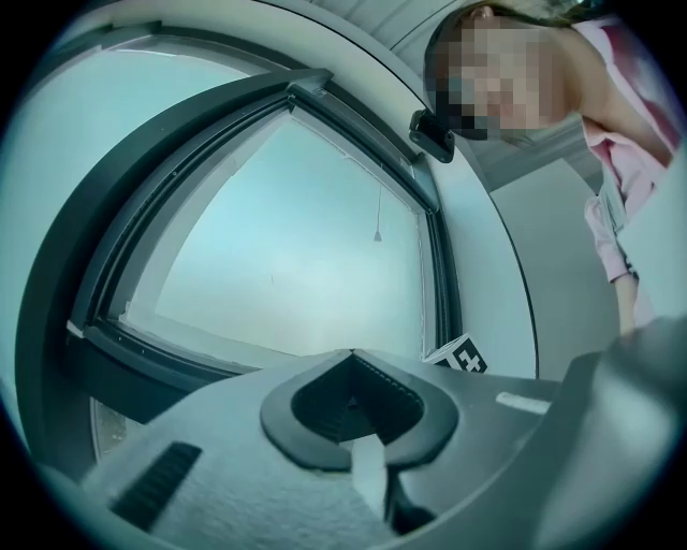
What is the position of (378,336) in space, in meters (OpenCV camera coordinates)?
(0.084, 0.174, 0.412)

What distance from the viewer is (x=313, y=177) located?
43.2 cm

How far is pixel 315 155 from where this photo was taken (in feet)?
1.52

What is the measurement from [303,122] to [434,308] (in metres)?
0.84

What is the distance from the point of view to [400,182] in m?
0.62

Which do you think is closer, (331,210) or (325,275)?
(325,275)

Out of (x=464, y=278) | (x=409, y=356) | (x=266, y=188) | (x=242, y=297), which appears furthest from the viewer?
(x=464, y=278)

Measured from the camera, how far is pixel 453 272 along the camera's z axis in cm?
59.3

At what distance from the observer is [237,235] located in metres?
0.27

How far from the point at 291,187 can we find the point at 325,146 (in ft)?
0.94

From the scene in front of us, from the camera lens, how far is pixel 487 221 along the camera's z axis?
1.839 ft

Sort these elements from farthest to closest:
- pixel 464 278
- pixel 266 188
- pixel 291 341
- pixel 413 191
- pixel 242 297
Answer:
pixel 413 191
pixel 464 278
pixel 266 188
pixel 291 341
pixel 242 297

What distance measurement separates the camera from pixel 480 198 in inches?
24.15

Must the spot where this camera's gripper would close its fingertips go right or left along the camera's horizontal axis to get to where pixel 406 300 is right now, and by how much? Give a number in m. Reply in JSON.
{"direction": "right", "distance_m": 0.194}

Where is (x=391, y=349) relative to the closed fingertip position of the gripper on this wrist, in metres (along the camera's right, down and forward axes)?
(0.118, 0.168, 0.317)

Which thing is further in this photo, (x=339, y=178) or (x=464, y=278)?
(x=464, y=278)

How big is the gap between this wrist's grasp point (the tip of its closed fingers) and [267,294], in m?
0.23

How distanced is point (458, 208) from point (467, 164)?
0.34 meters

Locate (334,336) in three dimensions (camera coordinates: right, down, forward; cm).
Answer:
(-2.7, 14.0, 33.6)

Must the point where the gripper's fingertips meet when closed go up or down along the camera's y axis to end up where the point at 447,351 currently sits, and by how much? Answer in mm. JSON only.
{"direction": "down", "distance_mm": 44}

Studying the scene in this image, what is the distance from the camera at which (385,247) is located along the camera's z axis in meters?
0.54

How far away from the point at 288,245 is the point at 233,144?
0.28 meters

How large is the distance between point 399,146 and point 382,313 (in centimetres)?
122.6

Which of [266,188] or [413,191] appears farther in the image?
[413,191]

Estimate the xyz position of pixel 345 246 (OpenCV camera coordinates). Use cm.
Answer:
(-0.4, -6.7, 42.7)

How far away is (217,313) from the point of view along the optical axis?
22.1cm
